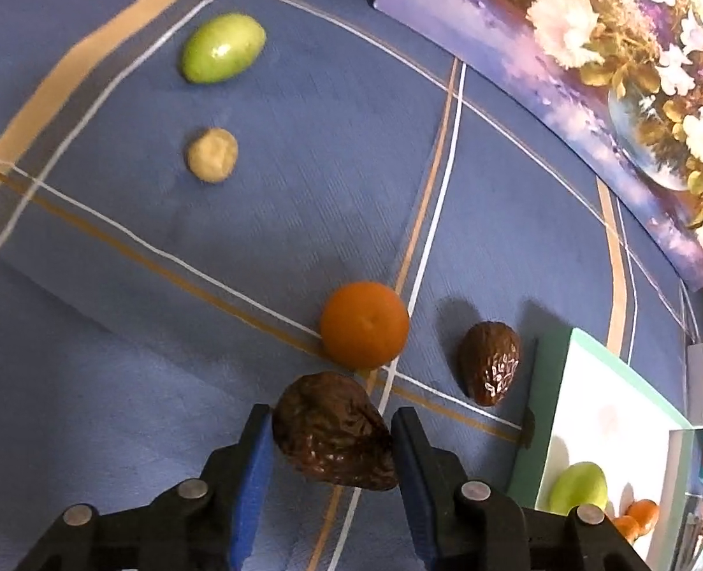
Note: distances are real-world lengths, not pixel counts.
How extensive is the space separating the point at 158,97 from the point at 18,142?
80 mm

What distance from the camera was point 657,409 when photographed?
0.27 metres

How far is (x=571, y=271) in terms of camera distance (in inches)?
10.60

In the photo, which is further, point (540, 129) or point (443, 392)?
point (540, 129)

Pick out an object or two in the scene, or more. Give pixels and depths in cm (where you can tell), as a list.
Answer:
- blue plaid cloth (67, 309): 13.0 cm
- small tan fruit (211, 155): 16.1 cm
- dark wrinkled fruit (336, 433): 10.8 cm
- orange (364, 324): 15.5 cm
- flower painting (642, 23)

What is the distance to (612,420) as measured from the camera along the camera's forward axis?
25.3cm

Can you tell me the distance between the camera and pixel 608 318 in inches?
10.94

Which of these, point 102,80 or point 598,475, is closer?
point 102,80

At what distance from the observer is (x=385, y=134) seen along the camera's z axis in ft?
0.75

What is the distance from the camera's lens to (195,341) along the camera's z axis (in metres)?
0.15

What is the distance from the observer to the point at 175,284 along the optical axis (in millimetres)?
153

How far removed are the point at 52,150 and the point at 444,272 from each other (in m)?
0.22

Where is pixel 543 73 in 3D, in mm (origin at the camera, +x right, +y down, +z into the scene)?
(180, -199, 293)

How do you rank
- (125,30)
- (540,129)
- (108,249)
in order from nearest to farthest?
(108,249) → (125,30) → (540,129)

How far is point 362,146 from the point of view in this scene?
0.22m

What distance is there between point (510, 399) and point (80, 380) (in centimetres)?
22.3

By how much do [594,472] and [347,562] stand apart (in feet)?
0.52

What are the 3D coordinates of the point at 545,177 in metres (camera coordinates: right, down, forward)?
(0.165, -0.093, 0.294)
